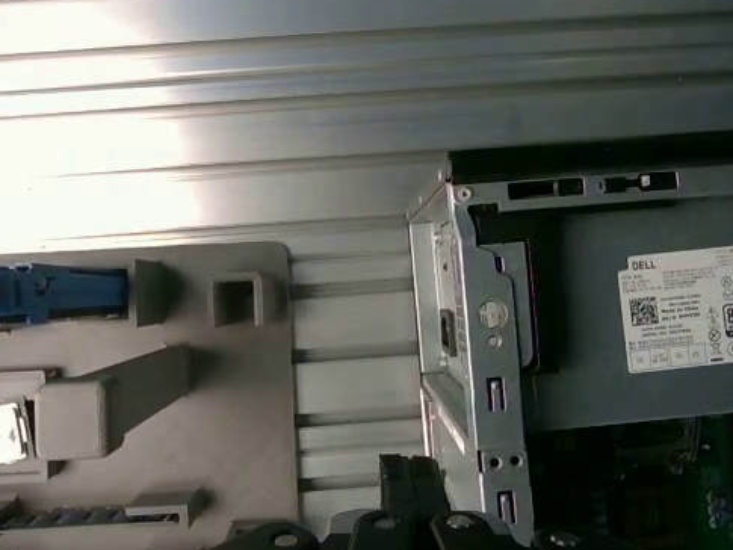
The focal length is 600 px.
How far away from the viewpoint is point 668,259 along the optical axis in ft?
0.715

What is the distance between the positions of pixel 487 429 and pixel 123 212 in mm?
275

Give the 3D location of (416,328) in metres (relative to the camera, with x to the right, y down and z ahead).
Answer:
(0.031, 0.033, 0.376)

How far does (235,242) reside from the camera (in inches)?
14.65

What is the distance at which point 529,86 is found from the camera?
0.378 meters

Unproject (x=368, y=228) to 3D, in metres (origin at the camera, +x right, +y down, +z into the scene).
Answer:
(0.001, -0.029, 0.376)

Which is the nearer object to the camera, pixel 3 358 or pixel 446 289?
pixel 446 289

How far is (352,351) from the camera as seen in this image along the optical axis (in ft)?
1.231

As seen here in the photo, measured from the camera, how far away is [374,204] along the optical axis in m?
0.376

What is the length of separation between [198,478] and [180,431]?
0.031 metres

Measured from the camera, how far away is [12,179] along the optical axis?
374mm

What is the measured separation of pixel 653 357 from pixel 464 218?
88 mm

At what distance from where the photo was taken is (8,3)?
0.374m

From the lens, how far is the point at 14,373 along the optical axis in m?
0.356

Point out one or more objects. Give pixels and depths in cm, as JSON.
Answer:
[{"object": "grey fixture plate", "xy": [253, 398], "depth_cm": 37.0}]

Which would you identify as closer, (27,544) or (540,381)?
(540,381)

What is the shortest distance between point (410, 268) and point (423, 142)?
0.080 m

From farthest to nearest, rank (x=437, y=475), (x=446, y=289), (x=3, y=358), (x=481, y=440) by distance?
(x=3, y=358), (x=446, y=289), (x=481, y=440), (x=437, y=475)
